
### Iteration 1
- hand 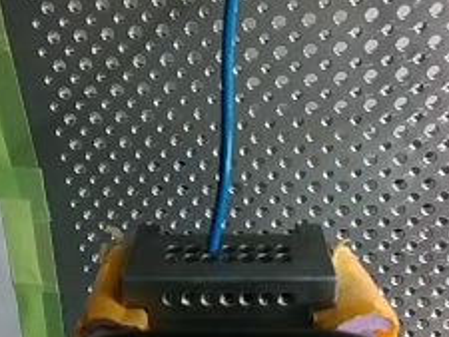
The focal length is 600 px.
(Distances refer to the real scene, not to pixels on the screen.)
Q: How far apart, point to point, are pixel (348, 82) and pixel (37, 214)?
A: As the crow flies, pixel (348, 82) to pixel (37, 214) is 267 millimetres.

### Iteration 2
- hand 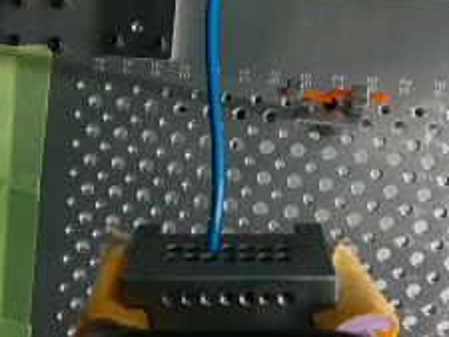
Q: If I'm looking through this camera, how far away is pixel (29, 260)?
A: The picture puts pixel (29, 260) at a depth of 419 millimetres.
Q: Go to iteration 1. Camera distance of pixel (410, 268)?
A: The distance from the camera to pixel (410, 268) is 463 millimetres.

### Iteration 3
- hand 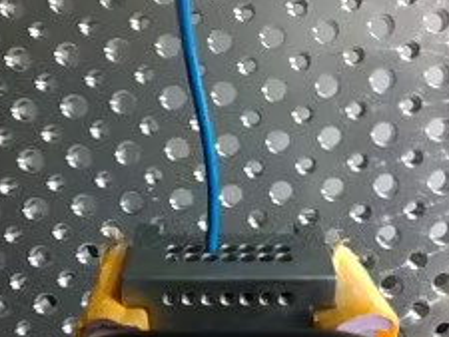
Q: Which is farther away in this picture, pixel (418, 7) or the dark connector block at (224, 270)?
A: In terms of distance to the camera, between pixel (418, 7) and the dark connector block at (224, 270) the larger belongs to pixel (418, 7).
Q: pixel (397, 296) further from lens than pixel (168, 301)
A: yes
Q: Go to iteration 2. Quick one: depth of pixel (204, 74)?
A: Pixel (204, 74) has a depth from the camera of 396 millimetres.
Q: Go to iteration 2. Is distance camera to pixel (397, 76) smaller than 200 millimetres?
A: no
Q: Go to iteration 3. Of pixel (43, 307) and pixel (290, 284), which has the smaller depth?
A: Depth-wise, of pixel (43, 307) and pixel (290, 284), the nearer is pixel (290, 284).
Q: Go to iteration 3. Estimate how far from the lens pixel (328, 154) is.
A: Looking through the camera, pixel (328, 154) is about 234 millimetres away.
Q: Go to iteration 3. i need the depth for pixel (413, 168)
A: From the lens, pixel (413, 168) is about 232 millimetres away.
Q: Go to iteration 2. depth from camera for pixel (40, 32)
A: Along the camera's viewing axis, pixel (40, 32) is 415 millimetres out.
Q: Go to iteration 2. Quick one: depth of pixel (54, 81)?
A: Seen from the camera, pixel (54, 81) lies at a depth of 414 millimetres.
